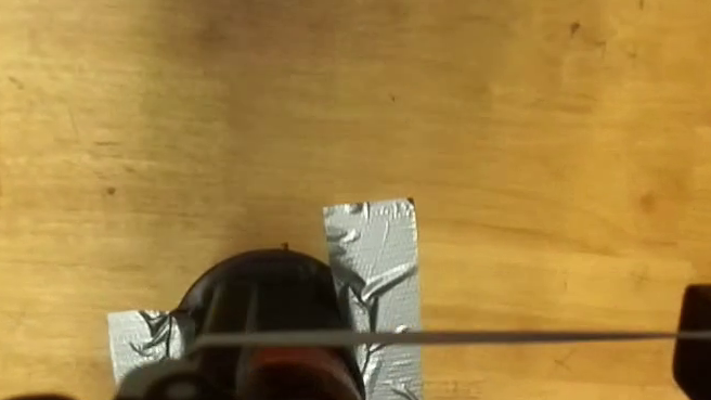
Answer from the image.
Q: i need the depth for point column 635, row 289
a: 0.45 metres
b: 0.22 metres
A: a
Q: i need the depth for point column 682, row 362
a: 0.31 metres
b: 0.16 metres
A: b
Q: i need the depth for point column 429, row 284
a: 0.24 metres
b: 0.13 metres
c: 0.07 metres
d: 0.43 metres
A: d
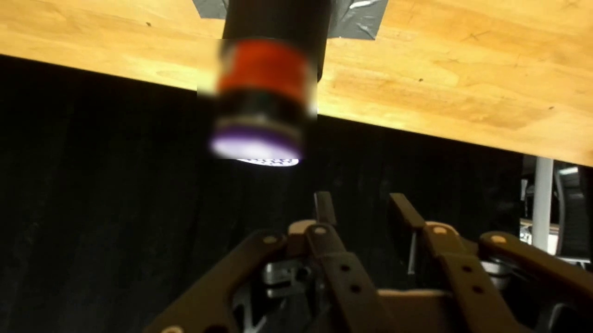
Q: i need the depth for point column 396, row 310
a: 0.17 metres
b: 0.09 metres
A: b
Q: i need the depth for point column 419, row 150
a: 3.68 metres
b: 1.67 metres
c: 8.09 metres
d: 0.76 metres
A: d
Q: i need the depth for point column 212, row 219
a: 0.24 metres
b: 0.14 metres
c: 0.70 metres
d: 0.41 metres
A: c
